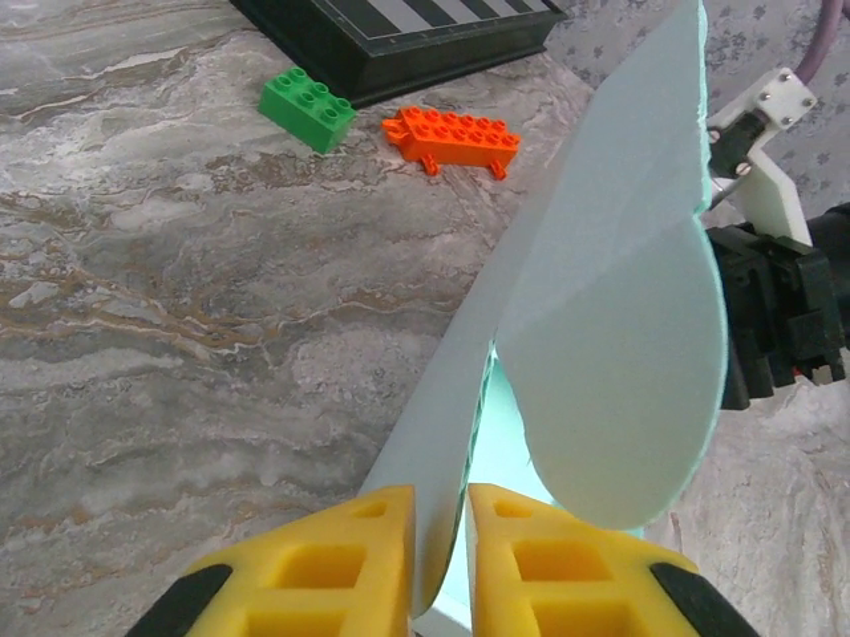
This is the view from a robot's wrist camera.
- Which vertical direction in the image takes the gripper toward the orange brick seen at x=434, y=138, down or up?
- Up
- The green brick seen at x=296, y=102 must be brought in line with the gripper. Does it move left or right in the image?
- Right
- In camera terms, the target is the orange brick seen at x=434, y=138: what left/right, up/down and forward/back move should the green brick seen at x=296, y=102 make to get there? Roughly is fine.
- Right: 3 in / down: 0 in / forward: 2 in
